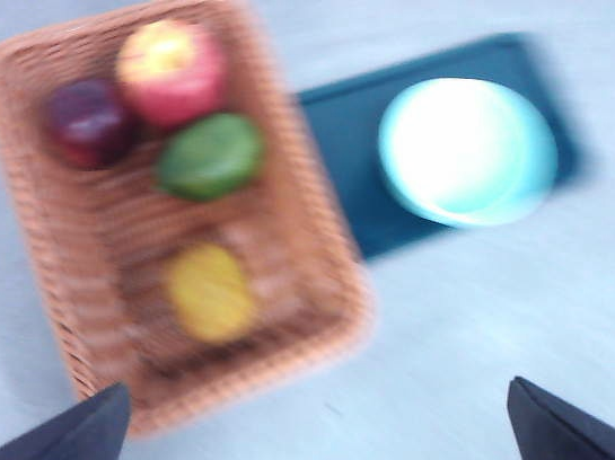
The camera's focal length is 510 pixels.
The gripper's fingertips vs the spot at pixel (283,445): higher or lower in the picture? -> Higher.
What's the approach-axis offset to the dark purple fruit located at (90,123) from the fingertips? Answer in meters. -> 0.263 meters.
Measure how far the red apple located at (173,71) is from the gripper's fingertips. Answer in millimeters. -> 306 millimeters.
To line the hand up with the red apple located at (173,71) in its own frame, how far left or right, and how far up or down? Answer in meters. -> Left: 0.104 meters / up: 0.076 meters.
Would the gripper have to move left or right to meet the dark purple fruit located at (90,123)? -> Left.
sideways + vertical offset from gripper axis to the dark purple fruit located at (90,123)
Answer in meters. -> Left: 0.160 meters / up: 0.042 meters.
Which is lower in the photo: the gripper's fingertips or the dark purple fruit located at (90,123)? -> The gripper's fingertips.
